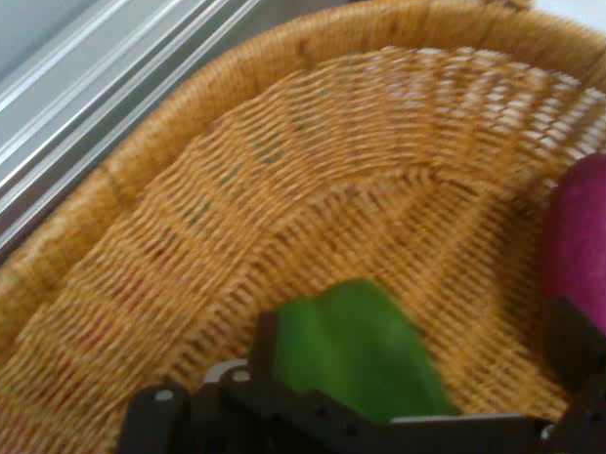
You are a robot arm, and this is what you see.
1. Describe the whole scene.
A golden-brown woven basket fills most of the view, with a green object near the bottom and a smooth purple object at the right edge. Black gripper parts show along the bottom, and silvery metal rails are at the upper left.
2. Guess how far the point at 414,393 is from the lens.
Its depth is about 7.4 in.
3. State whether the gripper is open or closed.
The gripper is open.
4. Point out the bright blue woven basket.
The basket is golden brown, not blue.
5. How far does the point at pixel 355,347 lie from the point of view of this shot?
It's about 7.8 in away.
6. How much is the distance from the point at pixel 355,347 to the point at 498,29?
~6.0 in
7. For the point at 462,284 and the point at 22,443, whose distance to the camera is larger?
The point at 462,284 is further.
